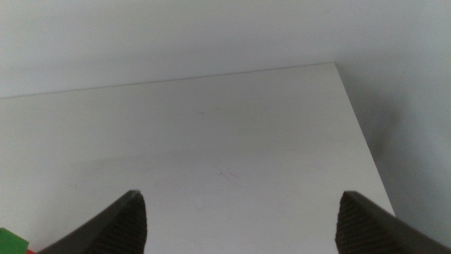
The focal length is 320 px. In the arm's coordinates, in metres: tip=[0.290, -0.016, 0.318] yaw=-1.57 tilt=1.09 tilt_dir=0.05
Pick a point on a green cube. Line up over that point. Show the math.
Green cube: pixel (10, 242)
Where the gripper would land: below the picture
Offset right in the picture ≈ -0.264 m
Offset up in the picture ≈ 0.085 m
Picture right, in the arm's axes = (cos(yaw), sin(yaw)) = (cos(-1.57), sin(-1.57)) = (0.001, -1.000)
Picture up, in the arm's axes = (-sin(yaw), cos(yaw)) = (1.000, 0.001)
Move = offset right × picture right + offset up × picture up = -0.264 × (0.001, -1.000) + 0.085 × (1.000, 0.001) = (0.085, 0.264) m
Target = tip + move = (0.290, -0.016) + (0.085, 0.264) = (0.375, 0.248) m
Distance to move = √(0.085² + 0.264²) = 0.277 m
Lined up before moving (within 0.02 m)? 0.277 ≥ 0.02, so no
